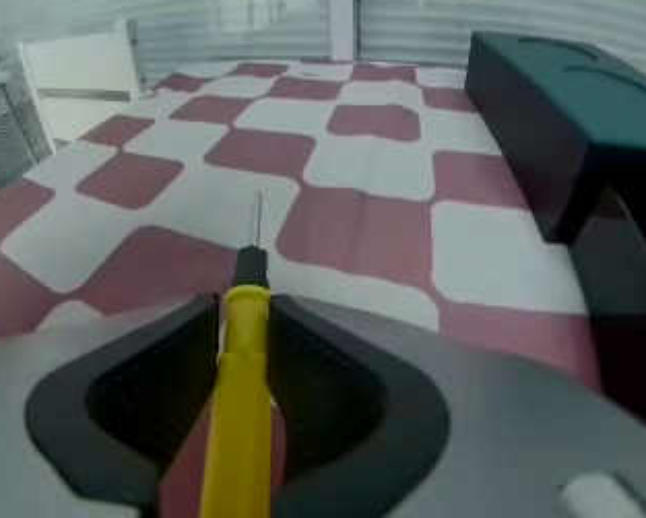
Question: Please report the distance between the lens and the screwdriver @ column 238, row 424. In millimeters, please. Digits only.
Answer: 95

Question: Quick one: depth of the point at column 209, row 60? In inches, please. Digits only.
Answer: 16.8

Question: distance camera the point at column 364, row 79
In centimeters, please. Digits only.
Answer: 33.5

